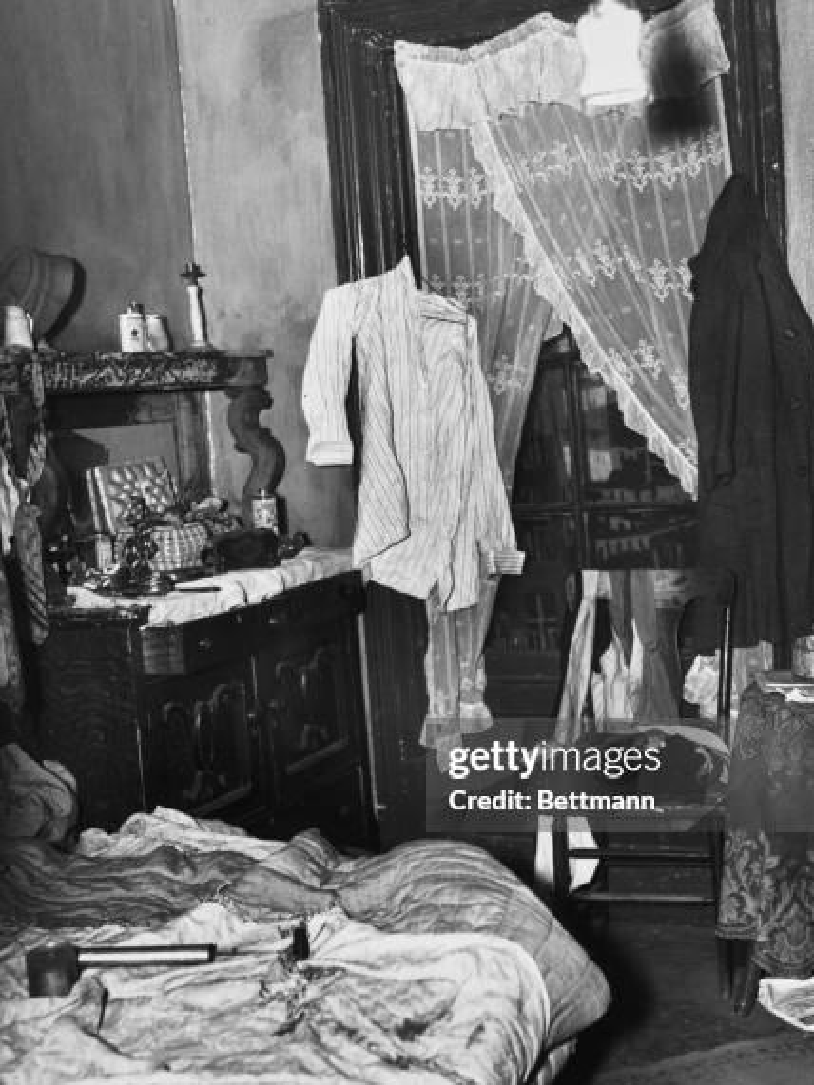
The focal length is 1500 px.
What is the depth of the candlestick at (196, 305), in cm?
476.2
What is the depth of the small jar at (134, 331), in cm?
437.5
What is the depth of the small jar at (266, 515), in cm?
480.1
